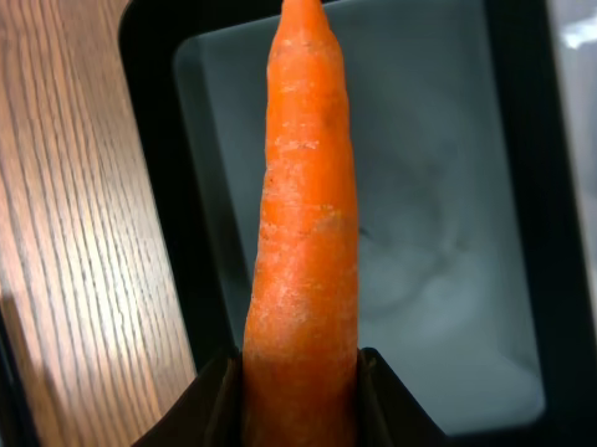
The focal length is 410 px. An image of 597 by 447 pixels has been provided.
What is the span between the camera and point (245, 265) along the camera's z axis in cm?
23.0

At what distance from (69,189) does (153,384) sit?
12.7 centimetres

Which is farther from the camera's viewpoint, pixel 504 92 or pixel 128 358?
pixel 128 358

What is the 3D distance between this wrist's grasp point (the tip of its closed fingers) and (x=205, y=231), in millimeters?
145

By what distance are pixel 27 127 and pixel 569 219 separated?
0.299 m

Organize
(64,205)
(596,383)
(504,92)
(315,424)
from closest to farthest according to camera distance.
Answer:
(315,424) < (596,383) < (504,92) < (64,205)

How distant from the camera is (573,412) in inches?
8.10

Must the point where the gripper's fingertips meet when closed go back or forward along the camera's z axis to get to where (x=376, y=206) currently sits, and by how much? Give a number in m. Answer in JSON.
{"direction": "forward", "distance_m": 0.127}

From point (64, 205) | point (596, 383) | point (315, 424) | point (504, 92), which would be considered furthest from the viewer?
point (64, 205)

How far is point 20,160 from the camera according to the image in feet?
0.772

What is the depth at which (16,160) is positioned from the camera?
0.772 feet

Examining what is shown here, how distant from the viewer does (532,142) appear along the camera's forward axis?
0.681ft

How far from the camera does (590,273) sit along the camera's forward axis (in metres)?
0.215

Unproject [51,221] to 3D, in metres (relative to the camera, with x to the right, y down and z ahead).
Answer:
(-0.146, -0.001, 0.238)

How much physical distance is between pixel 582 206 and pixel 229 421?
21.8cm

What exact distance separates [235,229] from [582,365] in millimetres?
190

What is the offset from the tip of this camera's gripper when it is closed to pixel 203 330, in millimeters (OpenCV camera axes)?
(-50, 24, 122)

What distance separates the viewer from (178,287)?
19.2 centimetres

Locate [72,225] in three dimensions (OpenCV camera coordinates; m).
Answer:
(-0.133, 0.001, 0.237)

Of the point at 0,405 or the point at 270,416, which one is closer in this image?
the point at 270,416

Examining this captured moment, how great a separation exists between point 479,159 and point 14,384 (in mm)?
303

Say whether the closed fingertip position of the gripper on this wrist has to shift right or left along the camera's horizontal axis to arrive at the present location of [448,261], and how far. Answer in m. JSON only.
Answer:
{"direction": "right", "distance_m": 0.083}

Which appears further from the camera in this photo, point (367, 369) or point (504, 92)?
point (504, 92)

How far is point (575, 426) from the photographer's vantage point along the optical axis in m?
0.205

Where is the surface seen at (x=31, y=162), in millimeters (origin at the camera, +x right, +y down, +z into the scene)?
(-156, -36, 235)

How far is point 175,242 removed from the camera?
200mm

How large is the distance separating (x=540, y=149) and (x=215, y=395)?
8.11 inches
